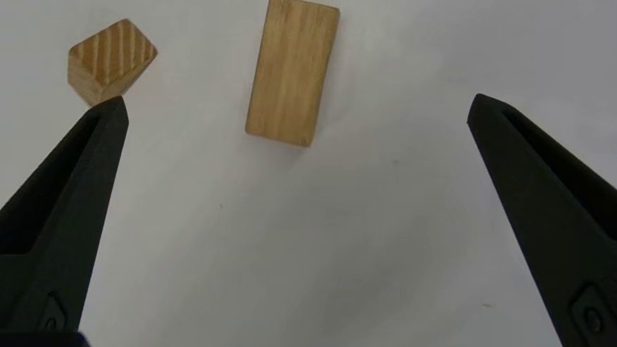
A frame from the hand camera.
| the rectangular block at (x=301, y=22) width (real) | 1.1 inches |
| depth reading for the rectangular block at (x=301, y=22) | 7.4 inches |
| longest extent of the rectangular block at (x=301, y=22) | 2.3 inches |
